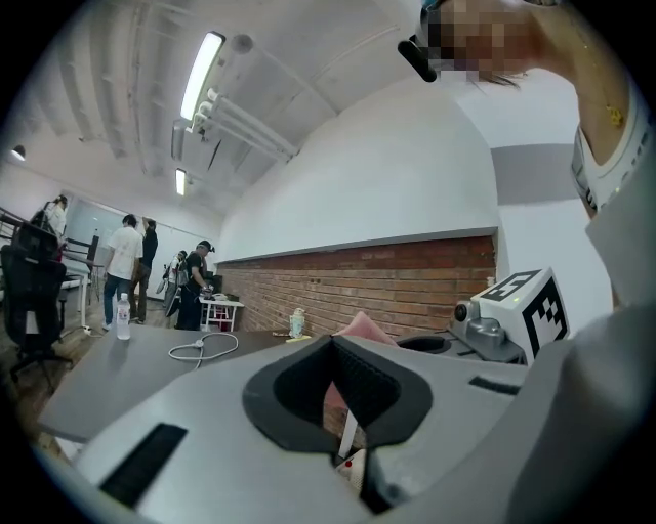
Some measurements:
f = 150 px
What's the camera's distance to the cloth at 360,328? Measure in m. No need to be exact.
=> 0.12
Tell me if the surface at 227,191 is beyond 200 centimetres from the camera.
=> Yep.
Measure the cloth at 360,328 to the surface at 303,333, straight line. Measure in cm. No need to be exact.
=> 122
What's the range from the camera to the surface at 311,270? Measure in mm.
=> 1296
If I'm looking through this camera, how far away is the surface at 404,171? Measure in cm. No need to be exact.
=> 77
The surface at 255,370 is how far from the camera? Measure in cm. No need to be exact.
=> 6
